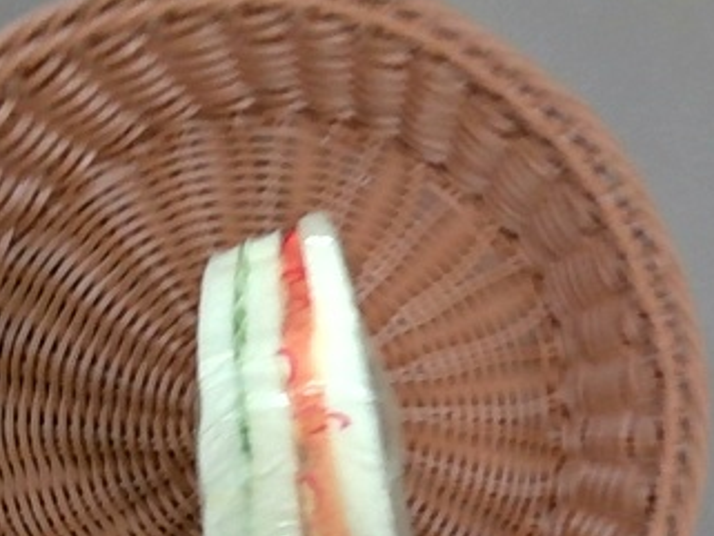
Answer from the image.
(1) Can you see the basket? Answer yes or no.
Solution: Yes
(2) From where this photo was taken, how far away is the sandwich seen at 301,454?
Solution: 227 mm
